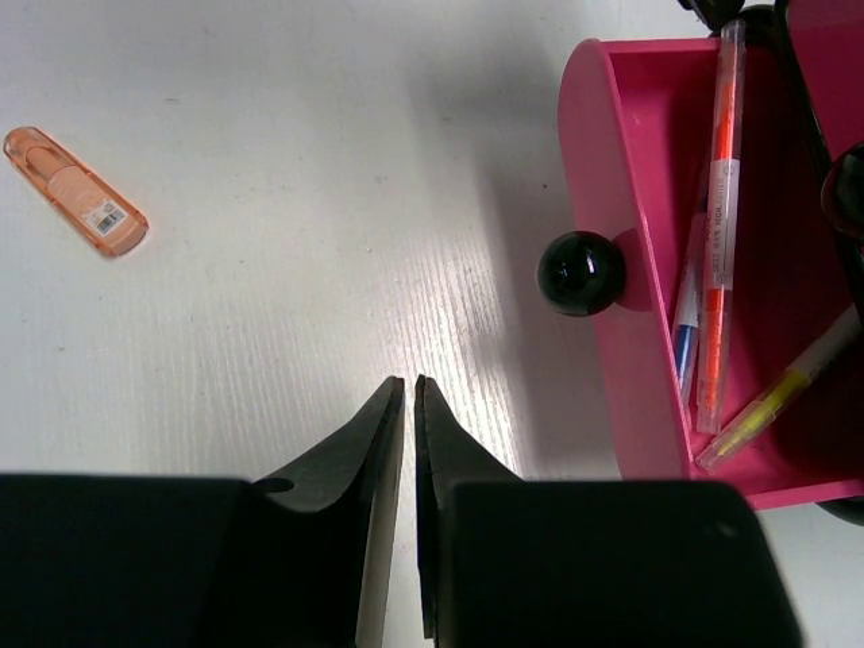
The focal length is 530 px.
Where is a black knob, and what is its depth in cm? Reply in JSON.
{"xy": [581, 269], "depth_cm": 17.6}
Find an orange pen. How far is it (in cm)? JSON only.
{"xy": [721, 222], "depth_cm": 19.2}
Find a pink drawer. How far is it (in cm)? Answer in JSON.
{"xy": [637, 100], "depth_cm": 21.6}
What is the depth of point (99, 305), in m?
0.26
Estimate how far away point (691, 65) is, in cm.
20.4
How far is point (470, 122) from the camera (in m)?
0.30
